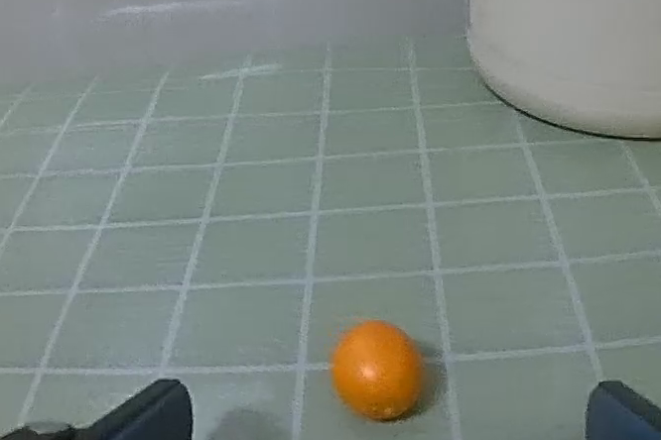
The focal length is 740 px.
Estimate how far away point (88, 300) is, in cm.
20.8
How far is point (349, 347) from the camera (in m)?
0.17
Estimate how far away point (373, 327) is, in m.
0.17
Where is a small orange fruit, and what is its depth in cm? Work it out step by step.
Location: (374, 359)
Opposite edges: (377, 321), (377, 420)
Apparent size = 420 − 321 = 99 px
True size ≈ 2.3 cm
Distance = focal length × true size / apparent size = 740 × 2.3 / 99 = 17.2 cm
